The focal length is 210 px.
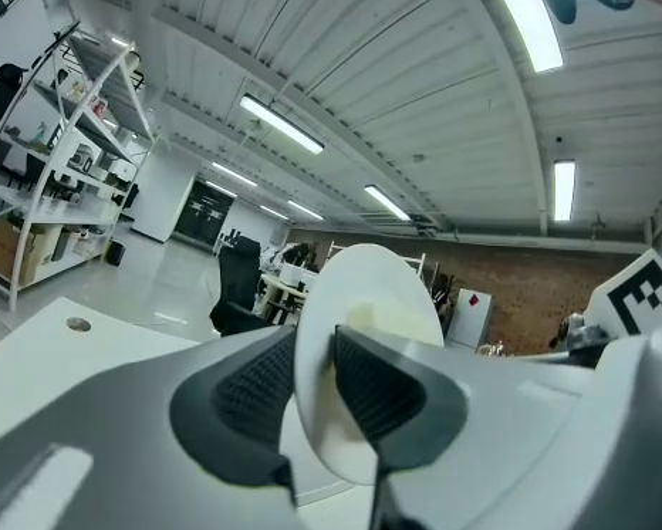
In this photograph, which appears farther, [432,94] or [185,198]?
[185,198]

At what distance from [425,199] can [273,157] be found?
8.826ft

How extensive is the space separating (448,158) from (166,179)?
197.80 inches

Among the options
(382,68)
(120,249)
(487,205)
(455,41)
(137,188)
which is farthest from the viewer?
(137,188)

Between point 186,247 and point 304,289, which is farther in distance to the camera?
point 186,247

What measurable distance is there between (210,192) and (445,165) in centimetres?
430.2

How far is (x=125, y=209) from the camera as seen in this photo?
130.02 inches

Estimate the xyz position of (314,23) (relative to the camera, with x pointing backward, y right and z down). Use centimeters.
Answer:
(-95.9, -8.9, -174.7)

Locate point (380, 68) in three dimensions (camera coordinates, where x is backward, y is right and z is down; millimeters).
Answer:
(-1255, 428, -1538)

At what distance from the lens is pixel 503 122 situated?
130.5 centimetres

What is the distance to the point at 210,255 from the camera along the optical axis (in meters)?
4.228

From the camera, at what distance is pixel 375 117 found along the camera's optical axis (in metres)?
1.840

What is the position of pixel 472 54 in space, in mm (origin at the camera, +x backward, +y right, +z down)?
(-865, 999, -1339)

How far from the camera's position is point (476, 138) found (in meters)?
1.623

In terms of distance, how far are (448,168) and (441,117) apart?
0.844m

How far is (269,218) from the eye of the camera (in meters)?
4.780

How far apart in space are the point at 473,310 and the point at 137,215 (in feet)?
20.745

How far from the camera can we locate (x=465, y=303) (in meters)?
2.925

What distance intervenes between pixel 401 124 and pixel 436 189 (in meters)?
1.368

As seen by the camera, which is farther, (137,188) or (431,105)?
(137,188)

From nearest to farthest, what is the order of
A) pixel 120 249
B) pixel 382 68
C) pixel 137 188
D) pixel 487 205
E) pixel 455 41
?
pixel 455 41 < pixel 382 68 < pixel 120 249 < pixel 487 205 < pixel 137 188

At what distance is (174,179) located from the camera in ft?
11.724

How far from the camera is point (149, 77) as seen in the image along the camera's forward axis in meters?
1.488
